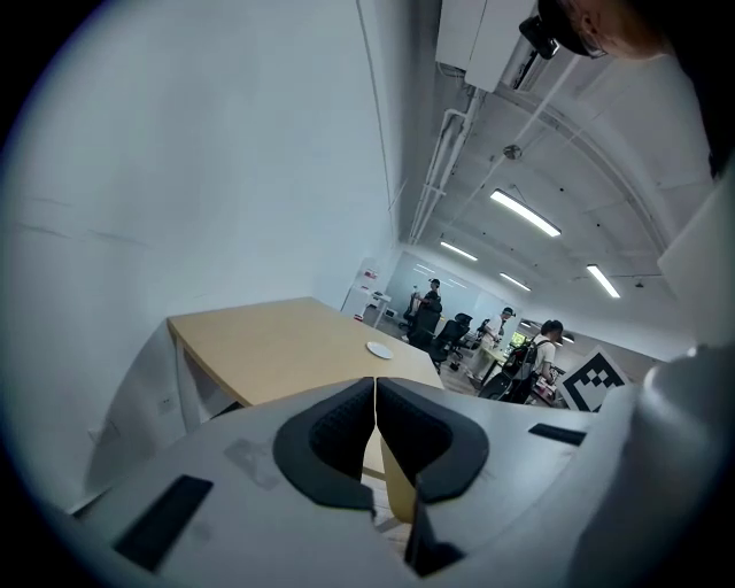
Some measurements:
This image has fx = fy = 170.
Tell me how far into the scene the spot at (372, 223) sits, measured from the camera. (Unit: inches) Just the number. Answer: 75.7
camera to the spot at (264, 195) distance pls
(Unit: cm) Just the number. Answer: 52.0
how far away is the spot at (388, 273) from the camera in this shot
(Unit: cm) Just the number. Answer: 460.5
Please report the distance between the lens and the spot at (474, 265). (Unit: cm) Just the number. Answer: 425.1
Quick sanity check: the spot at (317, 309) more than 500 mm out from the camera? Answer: Yes.
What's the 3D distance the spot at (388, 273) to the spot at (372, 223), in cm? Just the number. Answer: 273.9
